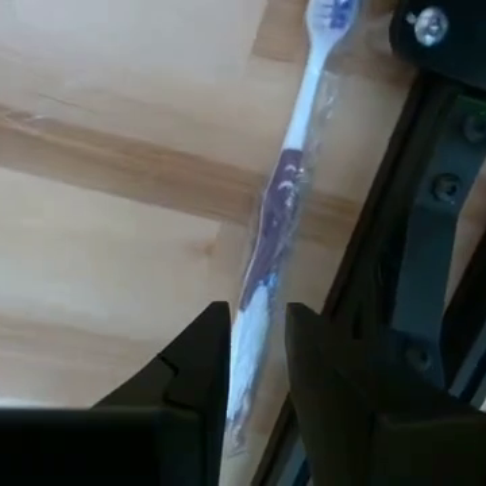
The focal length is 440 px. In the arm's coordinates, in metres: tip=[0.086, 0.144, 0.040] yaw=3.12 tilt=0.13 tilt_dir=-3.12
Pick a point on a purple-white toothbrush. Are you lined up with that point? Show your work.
Purple-white toothbrush: pixel (277, 215)
Where the gripper would land: (226, 245)
Offset right in the picture: about 0.018 m
Offset up in the picture: about 0.011 m
Picture right, in the arm's axes = (cos(yaw), sin(yaw)) = (cos(3.12), sin(3.12)) = (-1.000, 0.022)
Picture up, in the arm's axes = (-sin(yaw), cos(yaw)) = (-0.022, -1.000)
Move = offset right * picture right + offset up * picture up = 0.018 * (-1.000, 0.022) + 0.011 * (-0.022, -1.000) = (-0.018, -0.011) m
Goal = tip + move = (0.086, 0.144) + (-0.018, -0.011) = (0.068, 0.133) m
Length of the move = sqrt((-0.018)^2 + (-0.011)^2) = 0.021 m
Lined up (within 0.02 m)? 0.021 >= 0.02, so no
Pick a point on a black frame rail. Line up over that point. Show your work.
Black frame rail: pixel (432, 257)
Where the gripper would land: (226, 245)
Offset right in the picture: about 0.063 m
Offset up in the picture: about 0.003 m
Picture right, in the arm's axes = (cos(yaw), sin(yaw)) = (cos(3.12), sin(3.12)) = (-1.000, 0.022)
Picture up, in the arm's axes = (-sin(yaw), cos(yaw)) = (-0.022, -1.000)
Move = offset right * picture right + offset up * picture up = 0.063 * (-1.000, 0.022) + 0.003 * (-0.022, -1.000) = (-0.063, -0.002) m
Goal = tip + move = (0.086, 0.144) + (-0.063, -0.002) = (0.023, 0.142) m
Length of the move = sqrt((-0.063)^2 + (-0.002)^2) = 0.063 m
Already lined up (within 0.02 m)? 0.063 >= 0.02, so no
